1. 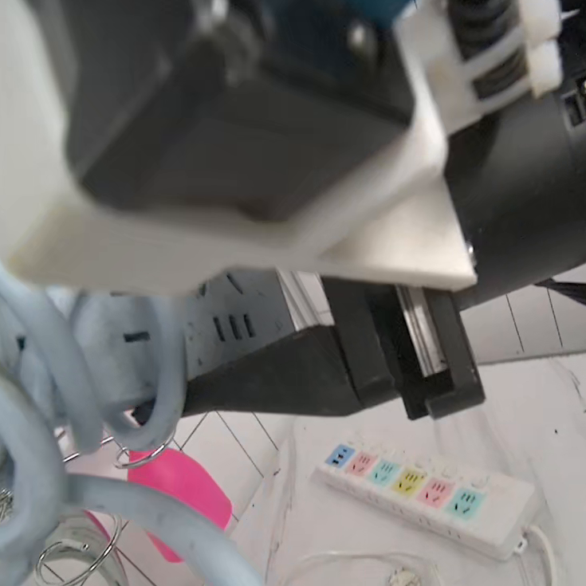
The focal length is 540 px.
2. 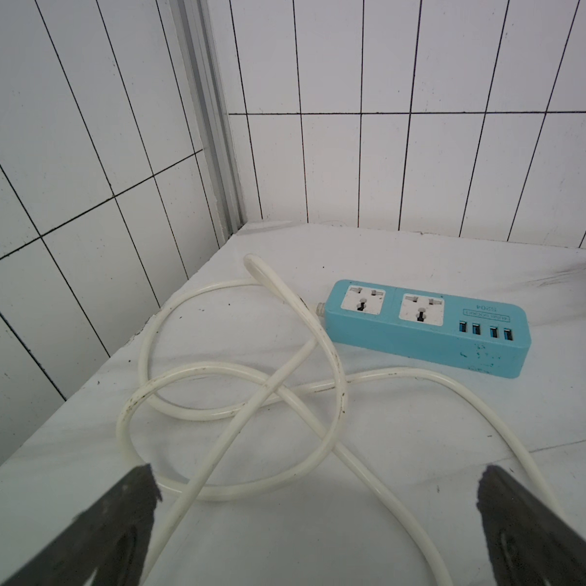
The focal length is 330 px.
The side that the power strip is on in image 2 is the right.
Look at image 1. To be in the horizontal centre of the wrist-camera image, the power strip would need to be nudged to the left.
